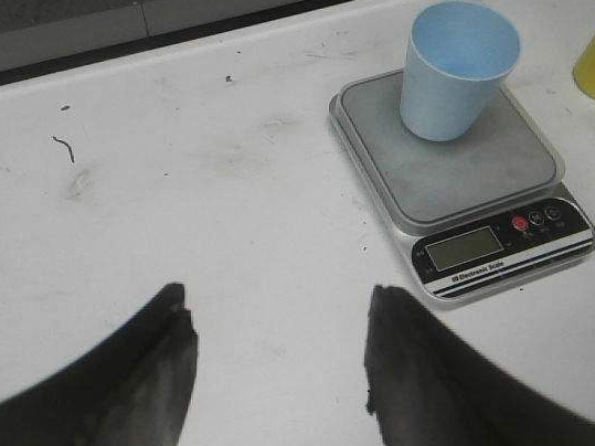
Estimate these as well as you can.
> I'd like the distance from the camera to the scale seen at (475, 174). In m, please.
0.414m
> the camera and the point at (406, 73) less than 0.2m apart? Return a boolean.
False
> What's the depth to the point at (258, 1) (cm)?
52.3cm
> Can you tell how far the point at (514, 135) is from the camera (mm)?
434mm
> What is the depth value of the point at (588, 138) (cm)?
48.2cm
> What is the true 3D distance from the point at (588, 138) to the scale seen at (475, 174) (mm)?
145mm
